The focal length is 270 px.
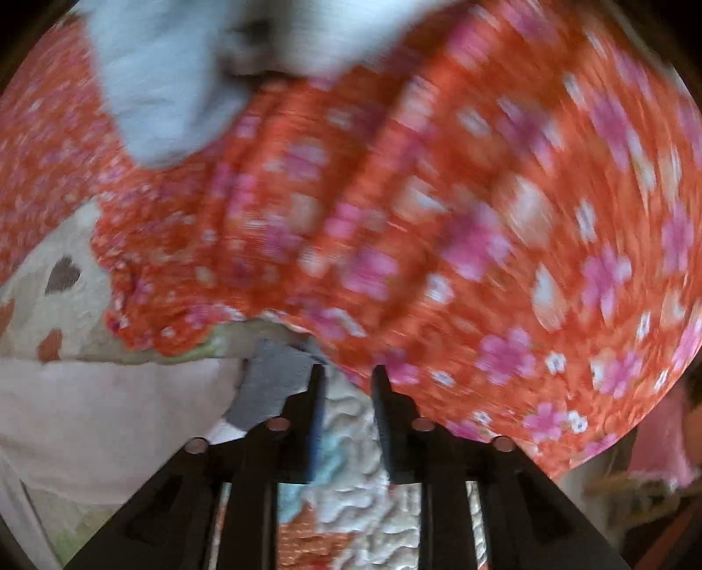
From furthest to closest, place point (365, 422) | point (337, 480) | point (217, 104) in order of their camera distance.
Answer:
point (365, 422) > point (337, 480) > point (217, 104)

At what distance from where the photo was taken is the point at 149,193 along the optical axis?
24.0 cm

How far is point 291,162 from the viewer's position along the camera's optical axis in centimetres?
14.5

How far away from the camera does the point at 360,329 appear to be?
16.6cm

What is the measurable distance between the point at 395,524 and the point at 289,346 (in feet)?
0.540

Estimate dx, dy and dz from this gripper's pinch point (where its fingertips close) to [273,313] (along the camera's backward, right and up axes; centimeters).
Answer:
(-7.0, -5.6, 2.8)

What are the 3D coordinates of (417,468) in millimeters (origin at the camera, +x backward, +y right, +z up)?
(-66, 20, -48)

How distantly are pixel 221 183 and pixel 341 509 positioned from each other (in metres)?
0.252

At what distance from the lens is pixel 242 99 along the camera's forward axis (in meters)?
0.136

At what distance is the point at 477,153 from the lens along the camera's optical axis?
10.7cm

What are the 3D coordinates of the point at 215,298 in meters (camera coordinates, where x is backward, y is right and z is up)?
(-0.207, -0.110, 0.003)

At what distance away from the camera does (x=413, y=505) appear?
0.154 metres

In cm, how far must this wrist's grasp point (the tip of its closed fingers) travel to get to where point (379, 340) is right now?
4.0

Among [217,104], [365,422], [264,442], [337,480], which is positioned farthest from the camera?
[365,422]

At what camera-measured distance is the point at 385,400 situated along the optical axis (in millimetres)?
94

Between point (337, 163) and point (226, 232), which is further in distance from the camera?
point (226, 232)

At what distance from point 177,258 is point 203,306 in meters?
0.055

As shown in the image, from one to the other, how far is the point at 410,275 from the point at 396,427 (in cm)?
8.3

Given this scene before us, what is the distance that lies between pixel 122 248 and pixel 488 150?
36.1 centimetres

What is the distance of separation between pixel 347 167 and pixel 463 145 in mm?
63

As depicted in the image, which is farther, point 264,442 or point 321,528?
point 321,528

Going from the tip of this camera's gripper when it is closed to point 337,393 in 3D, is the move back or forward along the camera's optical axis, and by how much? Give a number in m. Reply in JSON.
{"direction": "forward", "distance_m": 0.069}

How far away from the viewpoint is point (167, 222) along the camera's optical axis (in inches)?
8.68

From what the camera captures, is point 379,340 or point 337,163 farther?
point 379,340

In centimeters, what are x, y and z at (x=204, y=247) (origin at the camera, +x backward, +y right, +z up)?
(-19.7, -11.7, 4.5)

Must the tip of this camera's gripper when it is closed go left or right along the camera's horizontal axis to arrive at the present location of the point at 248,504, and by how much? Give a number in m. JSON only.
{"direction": "left", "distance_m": 0.024}

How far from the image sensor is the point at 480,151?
106 mm
